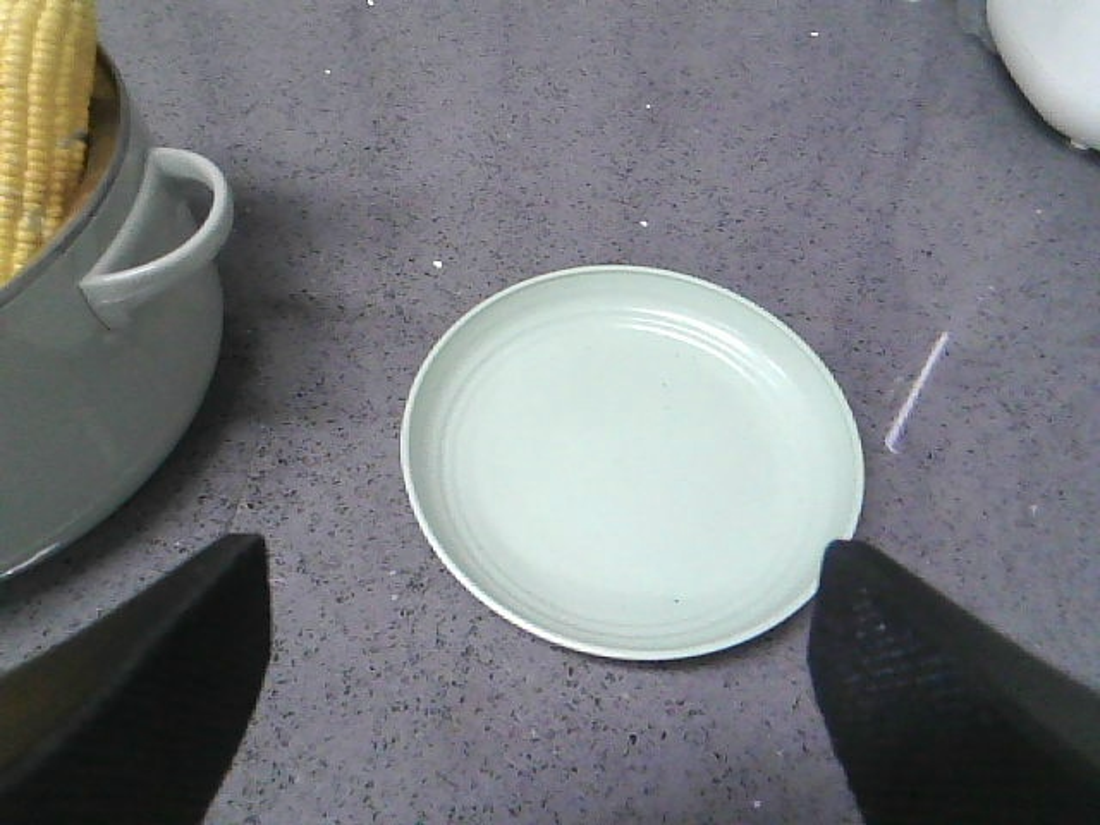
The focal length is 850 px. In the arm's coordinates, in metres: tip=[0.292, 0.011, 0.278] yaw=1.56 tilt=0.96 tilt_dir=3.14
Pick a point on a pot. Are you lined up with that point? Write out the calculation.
Pot: pixel (112, 317)
Going straight down, the gripper lands at: (544, 819)
Gap right in the image ~ -0.154 m
Gap up in the image ~ 0.143 m
Image right, in the arm's axes = (cos(yaw), sin(yaw)) = (cos(1.56), sin(1.56)) = (0.011, 1.000)
Image up, in the arm's axes = (-sin(yaw), cos(yaw)) = (-1.000, 0.011)
Move = gap right * image right + gap up * image up = -0.154 * (0.011, 1.000) + 0.143 * (-1.000, 0.011) = (-0.145, -0.152) m
Goal = tip + move = (0.292, 0.011) + (-0.145, -0.152) = (0.147, -0.141) m
Length of the move = sqrt((-0.145)**2 + (-0.152)**2) = 0.210 m
Lined up (within 0.02 m)? 0.210 >= 0.02, so no
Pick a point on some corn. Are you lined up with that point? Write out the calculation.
Corn: pixel (47, 35)
Going straight down, the gripper lands at: (544, 819)
Gap right in the image ~ -0.178 m
Gap up in the image ~ 0.224 m
Image right, in the arm's axes = (cos(yaw), sin(yaw)) = (cos(1.56), sin(1.56)) = (0.011, 1.000)
Image up, in the arm's axes = (-sin(yaw), cos(yaw)) = (-1.000, 0.011)
Move = gap right * image right + gap up * image up = -0.178 * (0.011, 1.000) + 0.224 * (-1.000, 0.011) = (-0.226, -0.176) m
Goal = tip + move = (0.292, 0.011) + (-0.226, -0.176) = (0.066, -0.165) m
Length of the move = sqrt((-0.226)**2 + (-0.176)**2) = 0.286 m
Lined up (within 0.02 m)? 0.286 >= 0.02, so no
